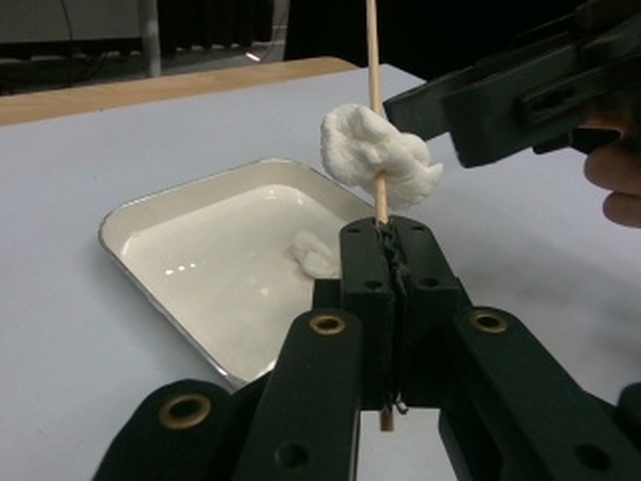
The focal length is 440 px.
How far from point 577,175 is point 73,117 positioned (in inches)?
18.56

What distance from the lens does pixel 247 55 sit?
7.726 feet

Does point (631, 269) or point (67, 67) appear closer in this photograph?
point (631, 269)

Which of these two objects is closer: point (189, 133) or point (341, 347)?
point (341, 347)

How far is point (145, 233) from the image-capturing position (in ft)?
0.853

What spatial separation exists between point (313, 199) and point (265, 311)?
110 mm

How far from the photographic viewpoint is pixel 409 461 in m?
0.180

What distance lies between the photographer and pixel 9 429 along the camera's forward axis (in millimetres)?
167

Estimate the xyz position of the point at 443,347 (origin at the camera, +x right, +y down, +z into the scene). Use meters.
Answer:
(0.022, 0.020, 0.078)

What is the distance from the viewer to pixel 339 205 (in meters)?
0.300

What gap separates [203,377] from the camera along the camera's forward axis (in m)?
0.196

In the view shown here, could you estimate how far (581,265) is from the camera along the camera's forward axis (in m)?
0.311

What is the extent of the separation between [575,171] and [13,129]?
1.668 feet

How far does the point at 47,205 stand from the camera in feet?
0.880

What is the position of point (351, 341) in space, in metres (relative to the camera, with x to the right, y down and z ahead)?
(0.005, 0.016, 0.069)

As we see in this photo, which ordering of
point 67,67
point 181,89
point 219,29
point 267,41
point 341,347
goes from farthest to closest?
point 267,41
point 219,29
point 67,67
point 181,89
point 341,347

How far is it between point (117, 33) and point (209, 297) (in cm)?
165.7

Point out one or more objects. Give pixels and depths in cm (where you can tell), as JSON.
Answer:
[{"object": "thin wooden skewer", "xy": [373, 61]}, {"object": "white tray", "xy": [131, 215], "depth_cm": 25.3}]
